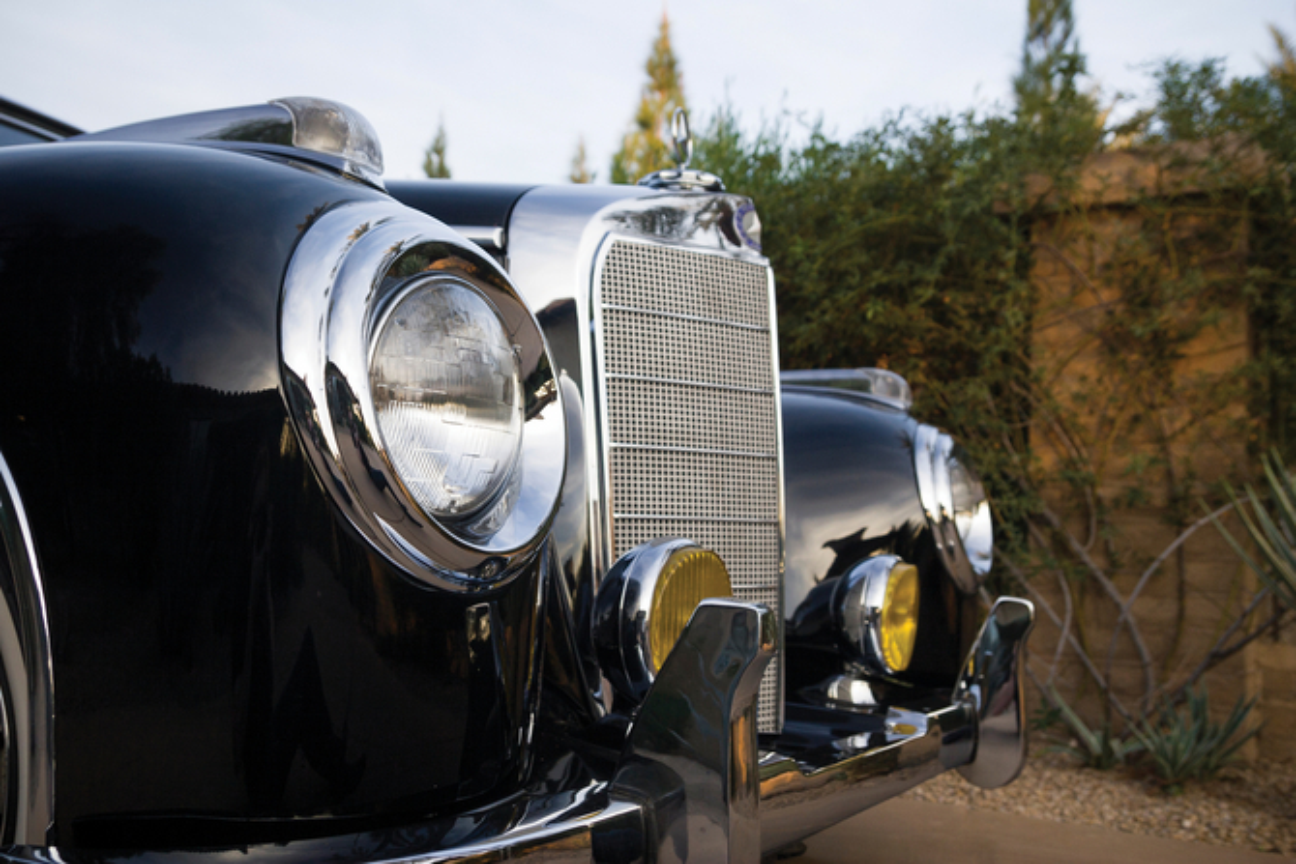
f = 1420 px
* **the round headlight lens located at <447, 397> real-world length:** 169 millimetres.
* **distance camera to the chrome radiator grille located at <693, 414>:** 1394 millimetres.
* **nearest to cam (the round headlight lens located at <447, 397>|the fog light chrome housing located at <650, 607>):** The round headlight lens.
